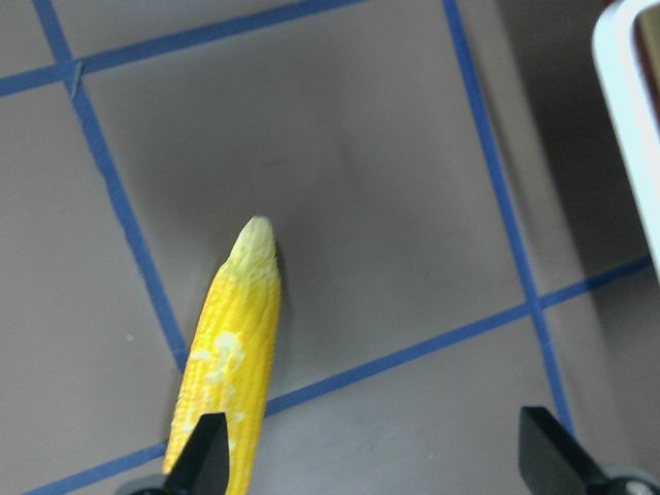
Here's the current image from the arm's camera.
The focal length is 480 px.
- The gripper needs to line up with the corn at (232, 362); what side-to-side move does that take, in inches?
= 2.7 left
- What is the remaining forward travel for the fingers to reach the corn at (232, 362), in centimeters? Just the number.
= 10.6
